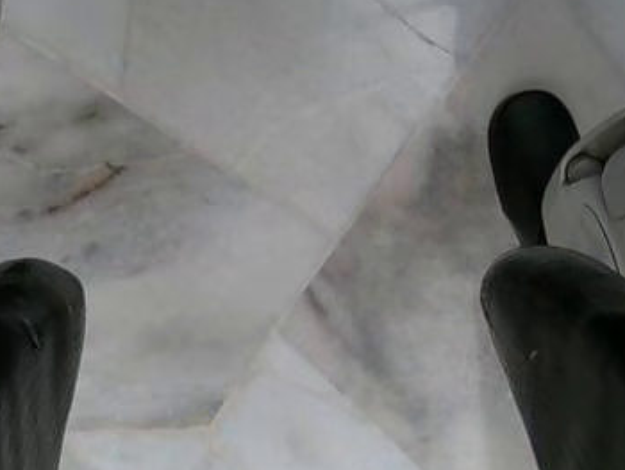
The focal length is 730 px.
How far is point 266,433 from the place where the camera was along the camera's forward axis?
66.4 centimetres

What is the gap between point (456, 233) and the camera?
62.4cm

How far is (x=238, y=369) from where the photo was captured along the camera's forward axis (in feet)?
2.151

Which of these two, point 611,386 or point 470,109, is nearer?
point 611,386

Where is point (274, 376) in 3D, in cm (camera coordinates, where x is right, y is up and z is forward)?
(-3.4, -12.6, 65.5)

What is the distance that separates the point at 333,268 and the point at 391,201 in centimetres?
7.7

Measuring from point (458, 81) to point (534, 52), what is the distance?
0.203ft

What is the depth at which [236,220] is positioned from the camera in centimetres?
63.4

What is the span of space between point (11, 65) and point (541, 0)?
0.447 m

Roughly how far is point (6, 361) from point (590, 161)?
0.340 m

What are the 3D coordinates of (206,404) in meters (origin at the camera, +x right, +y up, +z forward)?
(-0.097, -0.155, 0.663)

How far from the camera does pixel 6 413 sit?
66 millimetres

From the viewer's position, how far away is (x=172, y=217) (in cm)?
63.8

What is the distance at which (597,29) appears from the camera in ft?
1.933

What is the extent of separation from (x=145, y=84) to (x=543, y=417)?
57.8 centimetres

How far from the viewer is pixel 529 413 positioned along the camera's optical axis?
0.094 meters

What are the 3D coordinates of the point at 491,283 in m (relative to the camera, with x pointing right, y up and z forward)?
(0.024, -0.007, 0.102)

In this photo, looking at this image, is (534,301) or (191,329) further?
(191,329)

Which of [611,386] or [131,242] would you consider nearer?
[611,386]

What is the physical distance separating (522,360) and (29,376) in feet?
0.194

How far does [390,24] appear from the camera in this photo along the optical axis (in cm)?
59.8
